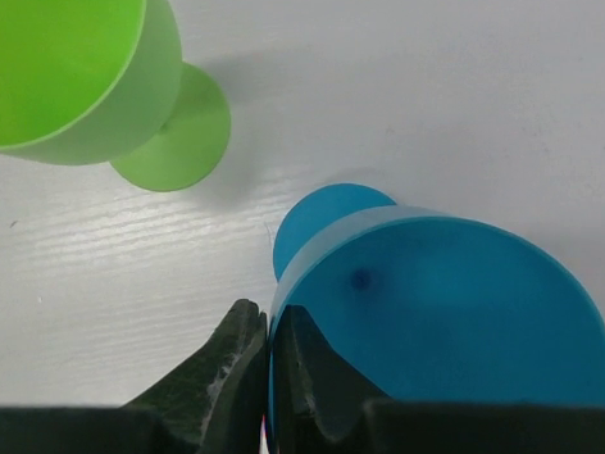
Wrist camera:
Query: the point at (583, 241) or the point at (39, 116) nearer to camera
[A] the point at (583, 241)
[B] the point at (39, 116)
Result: B
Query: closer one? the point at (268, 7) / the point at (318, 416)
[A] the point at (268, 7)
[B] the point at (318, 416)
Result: B
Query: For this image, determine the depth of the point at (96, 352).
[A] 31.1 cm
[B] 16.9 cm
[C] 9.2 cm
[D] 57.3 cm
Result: A
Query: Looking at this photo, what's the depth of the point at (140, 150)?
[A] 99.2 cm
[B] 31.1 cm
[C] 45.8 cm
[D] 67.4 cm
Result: B
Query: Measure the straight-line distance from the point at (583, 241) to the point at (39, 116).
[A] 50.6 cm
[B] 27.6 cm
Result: B
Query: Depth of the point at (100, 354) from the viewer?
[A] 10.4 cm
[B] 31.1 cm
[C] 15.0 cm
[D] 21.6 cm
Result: B
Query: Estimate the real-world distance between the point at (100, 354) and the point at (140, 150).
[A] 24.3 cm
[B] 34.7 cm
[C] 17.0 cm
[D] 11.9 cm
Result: D
